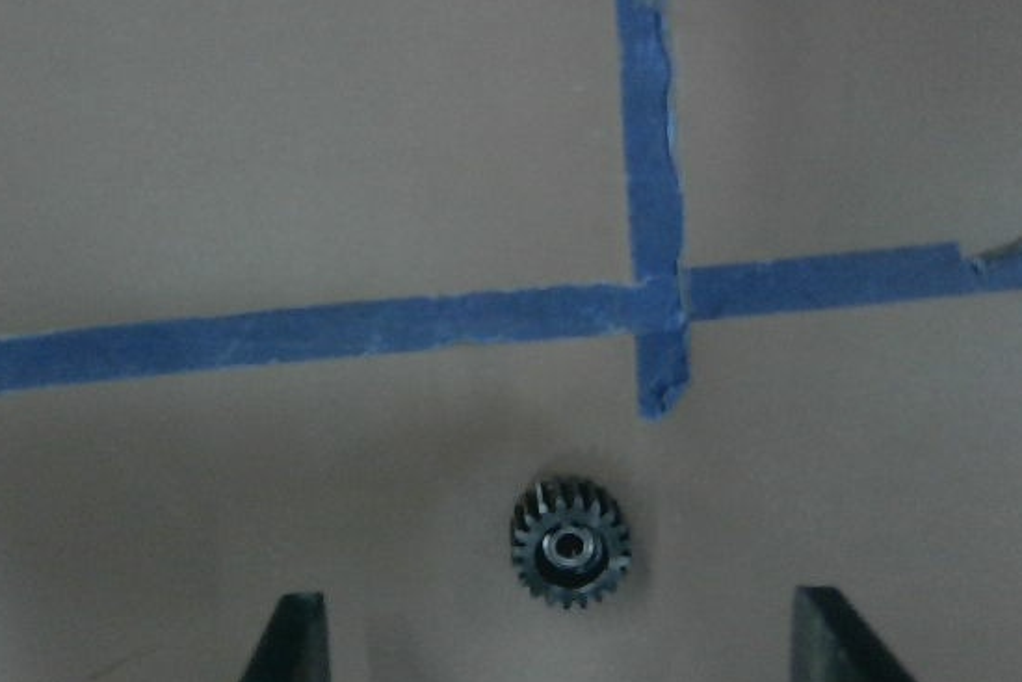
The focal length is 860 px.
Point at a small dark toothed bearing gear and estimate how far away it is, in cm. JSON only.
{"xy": [571, 556], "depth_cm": 16.1}
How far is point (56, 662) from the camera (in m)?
0.17
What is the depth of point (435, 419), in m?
0.16
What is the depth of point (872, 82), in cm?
15.2
